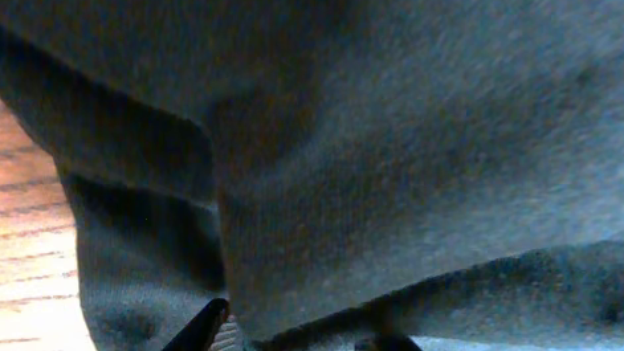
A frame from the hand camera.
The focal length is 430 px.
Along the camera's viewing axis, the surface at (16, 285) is 0.092 metres out.
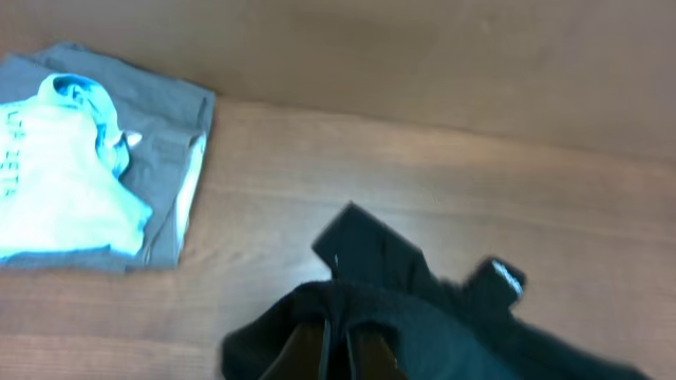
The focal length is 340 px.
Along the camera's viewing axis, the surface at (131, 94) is 0.462 metres out.
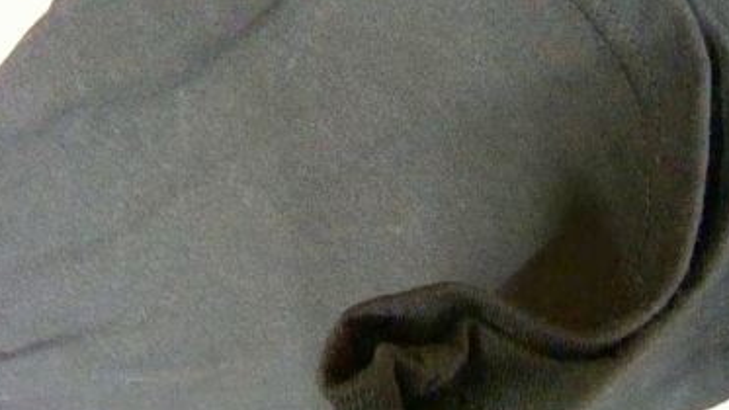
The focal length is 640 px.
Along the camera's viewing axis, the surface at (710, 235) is 0.142 metres out.
